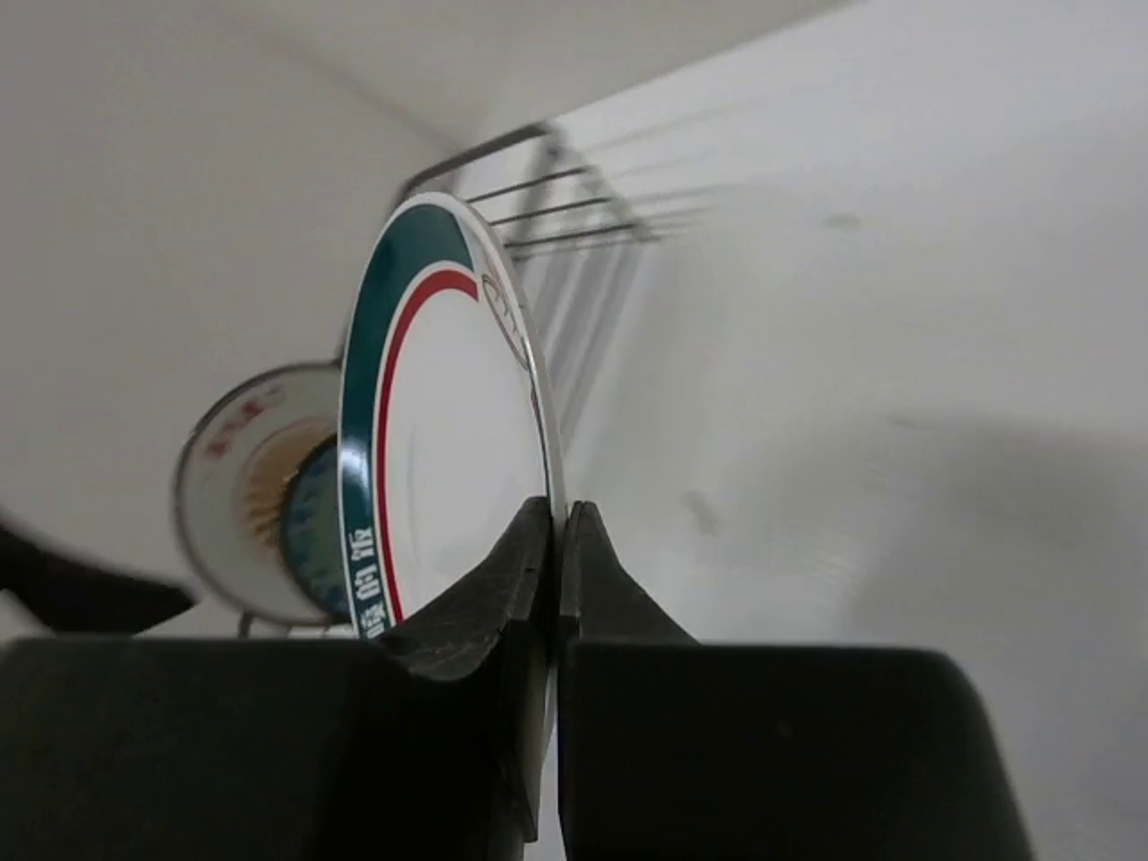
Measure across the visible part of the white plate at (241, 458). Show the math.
Physical span ≈ 16.6 cm
Opposite edges: (249, 610), (258, 375)
Span in the image = sqrt((258 - 249)^2 + (610 - 375)^2) = 235 px
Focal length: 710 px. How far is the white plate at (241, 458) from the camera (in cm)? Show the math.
Distance = focal length * physical span / span in the image = 710 * 16.6 / 235 = 50.2 cm
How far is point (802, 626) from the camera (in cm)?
29.8
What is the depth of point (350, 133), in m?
0.795
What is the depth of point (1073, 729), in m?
0.215
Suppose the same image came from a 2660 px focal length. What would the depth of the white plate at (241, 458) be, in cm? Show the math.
Distance = focal length * physical span / span in the image = 2660 * 16.6 / 235 = 187.9 cm
